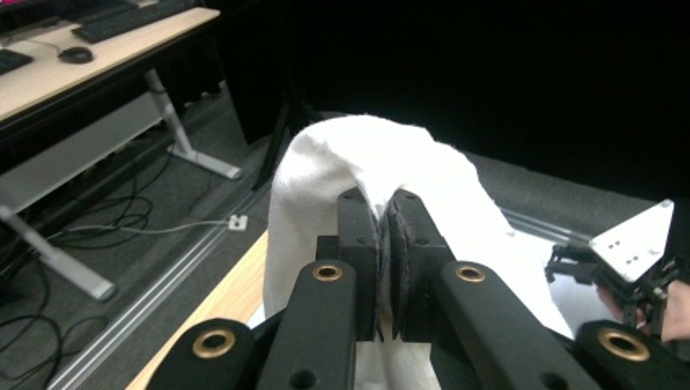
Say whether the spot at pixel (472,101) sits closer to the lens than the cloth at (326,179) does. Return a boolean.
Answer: false
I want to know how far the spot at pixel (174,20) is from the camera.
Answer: 1217 millimeters
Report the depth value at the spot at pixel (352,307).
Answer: 61 millimeters
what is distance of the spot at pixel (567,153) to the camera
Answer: 1269 millimeters
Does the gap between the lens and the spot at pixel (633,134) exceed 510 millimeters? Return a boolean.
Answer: true
